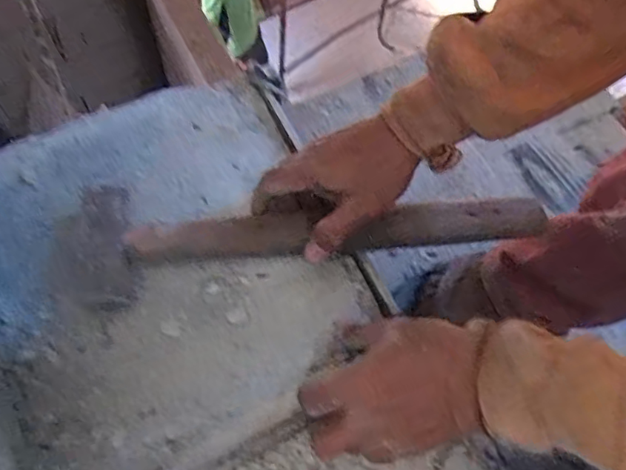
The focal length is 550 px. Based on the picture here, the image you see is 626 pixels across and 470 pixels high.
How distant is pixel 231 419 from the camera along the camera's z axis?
0.41 meters

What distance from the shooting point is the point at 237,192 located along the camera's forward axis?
0.48m

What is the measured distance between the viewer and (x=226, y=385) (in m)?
0.42

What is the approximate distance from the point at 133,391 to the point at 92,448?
47 mm

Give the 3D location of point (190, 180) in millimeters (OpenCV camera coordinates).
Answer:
(-108, -48, 482)

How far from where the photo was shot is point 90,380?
410 millimetres

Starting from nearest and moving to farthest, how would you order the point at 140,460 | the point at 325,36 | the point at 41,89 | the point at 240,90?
1. the point at 140,460
2. the point at 240,90
3. the point at 325,36
4. the point at 41,89

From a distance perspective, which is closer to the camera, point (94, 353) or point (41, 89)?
point (94, 353)

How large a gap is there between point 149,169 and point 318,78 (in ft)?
1.09

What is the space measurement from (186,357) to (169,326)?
28 mm

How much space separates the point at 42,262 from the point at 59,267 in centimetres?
1.6

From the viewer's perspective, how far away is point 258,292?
1.463 feet

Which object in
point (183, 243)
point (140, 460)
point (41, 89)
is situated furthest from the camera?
point (41, 89)

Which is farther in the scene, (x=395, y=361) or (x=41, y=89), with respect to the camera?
(x=41, y=89)

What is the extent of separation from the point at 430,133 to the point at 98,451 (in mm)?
326

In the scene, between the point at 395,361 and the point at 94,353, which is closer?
the point at 395,361

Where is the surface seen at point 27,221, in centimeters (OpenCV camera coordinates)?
(-24.2, -1.2, 45.8)

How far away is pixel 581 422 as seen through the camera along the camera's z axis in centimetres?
29.3

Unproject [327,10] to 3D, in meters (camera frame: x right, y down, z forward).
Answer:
(0.018, -0.275, 0.677)

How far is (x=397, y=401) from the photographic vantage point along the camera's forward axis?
344mm

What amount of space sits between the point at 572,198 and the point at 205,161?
0.72m

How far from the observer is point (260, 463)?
397mm

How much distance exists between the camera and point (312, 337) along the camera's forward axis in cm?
43.6
